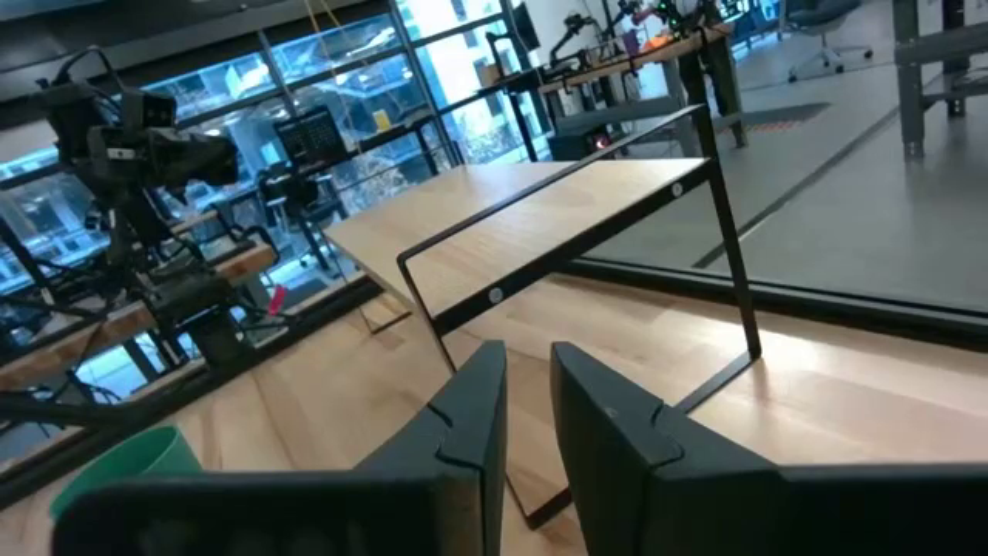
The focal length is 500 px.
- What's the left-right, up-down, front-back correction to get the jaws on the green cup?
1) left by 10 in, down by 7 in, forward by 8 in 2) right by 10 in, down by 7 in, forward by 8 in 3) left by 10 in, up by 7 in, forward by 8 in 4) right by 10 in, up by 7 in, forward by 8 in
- 1)
